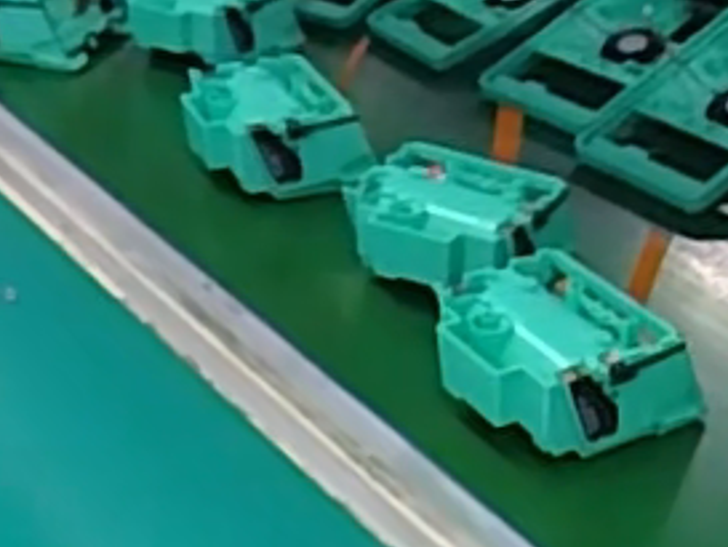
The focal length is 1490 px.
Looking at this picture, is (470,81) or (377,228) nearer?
(377,228)

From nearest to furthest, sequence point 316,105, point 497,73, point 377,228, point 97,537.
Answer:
point 97,537 < point 377,228 < point 316,105 < point 497,73

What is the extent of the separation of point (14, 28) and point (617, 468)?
46.7 centimetres

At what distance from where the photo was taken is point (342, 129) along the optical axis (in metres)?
0.675

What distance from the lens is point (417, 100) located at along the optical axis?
2.686 feet

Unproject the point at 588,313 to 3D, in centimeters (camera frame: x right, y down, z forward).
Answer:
(7.9, 1.4, 52.3)

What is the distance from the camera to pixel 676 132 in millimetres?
725

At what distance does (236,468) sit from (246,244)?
189 mm

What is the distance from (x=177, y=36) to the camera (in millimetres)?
818

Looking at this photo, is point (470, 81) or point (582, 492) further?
point (470, 81)

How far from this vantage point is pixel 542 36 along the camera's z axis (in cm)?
81.2

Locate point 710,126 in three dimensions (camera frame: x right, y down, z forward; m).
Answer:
(0.168, -0.071, 0.714)

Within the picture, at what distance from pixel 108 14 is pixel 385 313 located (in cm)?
32.7

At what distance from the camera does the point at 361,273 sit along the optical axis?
643 mm

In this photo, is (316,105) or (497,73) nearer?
(316,105)

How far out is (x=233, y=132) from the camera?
67.3cm

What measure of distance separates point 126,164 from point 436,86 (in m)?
0.182

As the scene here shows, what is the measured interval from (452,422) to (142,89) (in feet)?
1.264

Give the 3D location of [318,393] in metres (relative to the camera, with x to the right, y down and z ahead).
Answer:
(-0.016, 0.043, 0.534)

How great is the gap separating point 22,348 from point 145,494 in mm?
105

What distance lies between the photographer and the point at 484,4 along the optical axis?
0.883 metres

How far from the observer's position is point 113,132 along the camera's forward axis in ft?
2.819

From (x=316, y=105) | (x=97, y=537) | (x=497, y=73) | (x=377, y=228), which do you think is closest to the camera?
(x=97, y=537)
